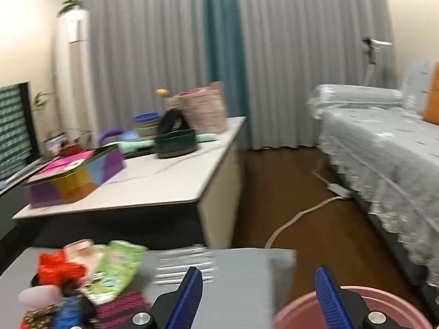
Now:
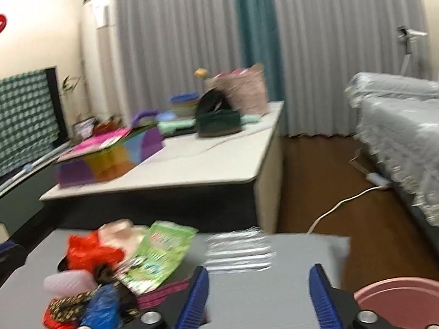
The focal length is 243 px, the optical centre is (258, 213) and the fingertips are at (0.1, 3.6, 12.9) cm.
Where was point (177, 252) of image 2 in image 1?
[131, 268]
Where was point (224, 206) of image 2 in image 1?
[173, 224]
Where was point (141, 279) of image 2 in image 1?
[100, 292]
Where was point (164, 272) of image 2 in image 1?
[119, 286]
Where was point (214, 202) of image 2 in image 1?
[165, 221]
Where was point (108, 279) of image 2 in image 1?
[72, 292]
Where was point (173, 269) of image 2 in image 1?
[128, 282]
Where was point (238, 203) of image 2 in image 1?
[184, 222]
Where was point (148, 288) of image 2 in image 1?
[106, 300]
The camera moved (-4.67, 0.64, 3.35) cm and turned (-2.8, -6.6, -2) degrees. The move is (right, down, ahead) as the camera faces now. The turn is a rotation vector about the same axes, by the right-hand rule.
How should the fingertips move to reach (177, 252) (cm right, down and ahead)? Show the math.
In image 1: (131, 268)
Lens distortion: too large to triangulate
Depth ≈ 31.7 cm
Right of the camera ≈ -11.0 cm
Down from the camera ≈ 5.4 cm
Offset = (right, down, depth) − fingertips = (-11.0, 5.4, 31.7) − (0.1, 3.6, 12.9) = (-11.1, 1.8, 18.8) cm
Is that point where the fingertips would close? no
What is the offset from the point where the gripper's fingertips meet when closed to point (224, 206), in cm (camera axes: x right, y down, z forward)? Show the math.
In image 1: (173, 224)
Lens distortion: too large to triangulate
Depth ≈ 38.3 cm
Right of the camera ≈ -5.5 cm
Down from the camera ≈ -1.0 cm
Offset = (right, down, depth) − fingertips = (-5.5, -1.0, 38.3) − (0.1, 3.6, 12.9) = (-5.6, -4.6, 25.4) cm
Is that point where the fingertips would close? no
